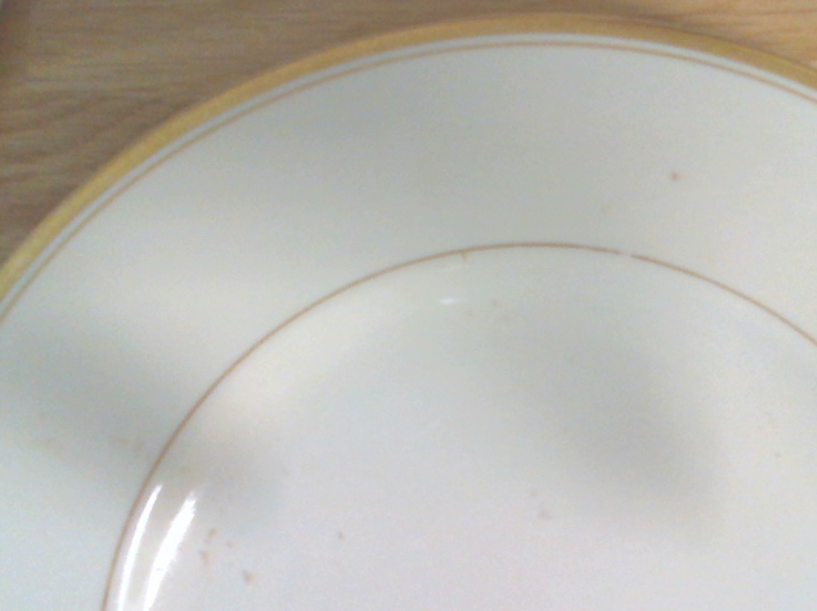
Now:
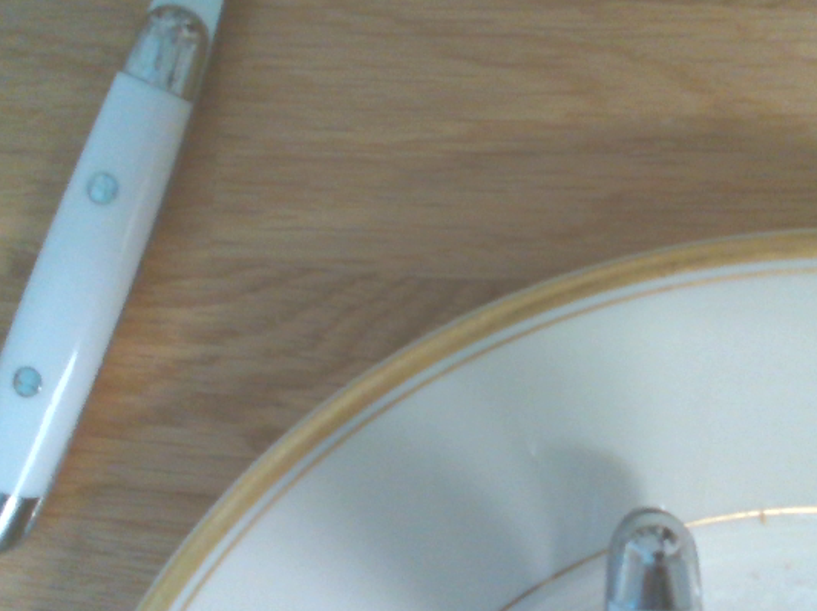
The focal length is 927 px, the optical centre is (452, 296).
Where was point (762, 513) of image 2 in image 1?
[463, 253]
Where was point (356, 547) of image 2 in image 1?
[124, 284]
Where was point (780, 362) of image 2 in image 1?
[458, 117]
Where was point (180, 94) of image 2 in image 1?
out of view
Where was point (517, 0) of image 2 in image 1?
out of view
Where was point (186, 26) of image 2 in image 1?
out of view
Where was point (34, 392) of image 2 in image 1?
out of view
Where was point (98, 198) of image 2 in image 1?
out of view
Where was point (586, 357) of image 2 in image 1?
[305, 119]
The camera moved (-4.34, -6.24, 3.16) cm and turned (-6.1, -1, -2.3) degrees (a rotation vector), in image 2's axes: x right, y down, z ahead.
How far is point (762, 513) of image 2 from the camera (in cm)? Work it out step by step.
Match in image 1: (463, 253)
Lens distortion: small
Without the rotation = (463, 253) rotated by (6.1, 1, 2.3) degrees = (483, 154)
Shift in y = 154 - 513 = -359 px
Pixels from centre = 154 - 296 = -142 px
Depth = (focal length · move down - pixels from centre · move ahead) / shift = (927 · (-6.24) - (-142) · 3.16) / (-359) = (-5784.48 - (-448.72)) / (-359) = -5335.76 / (-359) = 14.9 cm
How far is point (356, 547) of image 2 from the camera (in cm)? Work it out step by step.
Match in image 1: (124, 284)
Lens distortion: small
Without the rotation = (124, 284) rotated by (6.1, 1, 2.3) degrees = (142, 172)
Shift in y = 172 - 547 = -375 px
Pixels from centre = 172 - 296 = -124 px
Depth = (focal length · move down - pixels from centre · move ahead) / shift = (927 · (-6.24) - (-124) · 3.16) / (-375) = (-5784.48 - (-391.84)) / (-375) = -5392.64 / (-375) = 14.4 cm
